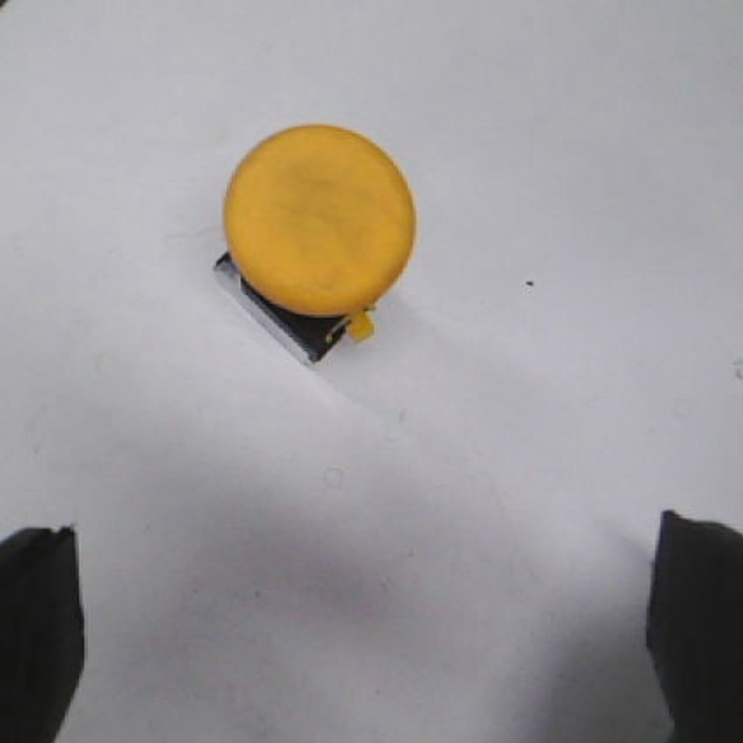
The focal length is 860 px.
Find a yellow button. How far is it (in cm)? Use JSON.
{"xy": [320, 211], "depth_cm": 16.9}
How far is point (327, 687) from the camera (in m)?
0.231
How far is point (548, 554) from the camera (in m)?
0.243
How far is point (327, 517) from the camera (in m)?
0.236
